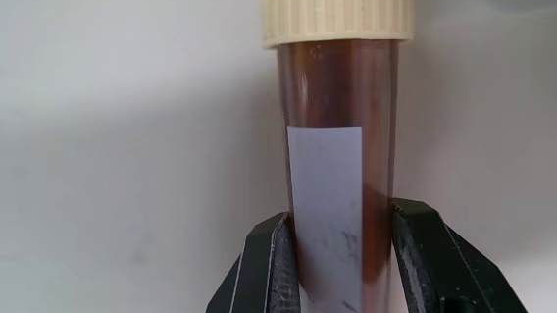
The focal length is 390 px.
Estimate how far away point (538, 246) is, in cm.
10.5
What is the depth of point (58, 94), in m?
0.097
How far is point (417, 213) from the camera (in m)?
0.084
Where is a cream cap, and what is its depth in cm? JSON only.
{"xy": [351, 4], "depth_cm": 6.7}
